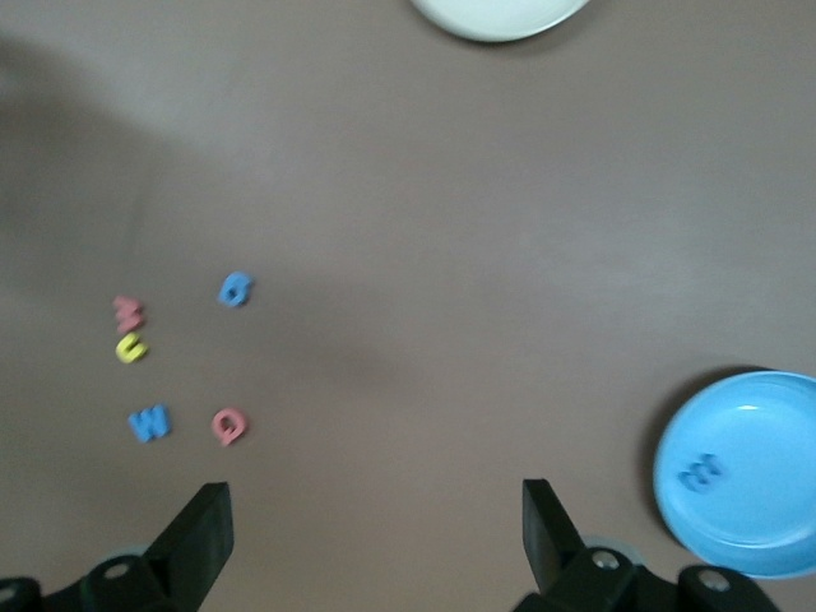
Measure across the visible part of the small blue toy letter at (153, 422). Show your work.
True size ≈ 4.1 cm
Endpoints: (133, 431), (168, 417)
Size in the image = sqrt((168 - 133)^2 + (431 - 417)^2) = 38 px
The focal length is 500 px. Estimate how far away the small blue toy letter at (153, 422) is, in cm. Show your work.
Depth = focal length * true size / size in the image = 500 * 4.1 / 38 = 53.9 cm
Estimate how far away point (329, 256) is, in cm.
49.1
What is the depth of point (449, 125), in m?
0.47
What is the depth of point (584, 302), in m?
0.47
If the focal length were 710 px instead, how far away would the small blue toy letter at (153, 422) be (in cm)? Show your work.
Depth = focal length * true size / size in the image = 710 * 4.1 / 38 = 76.6 cm
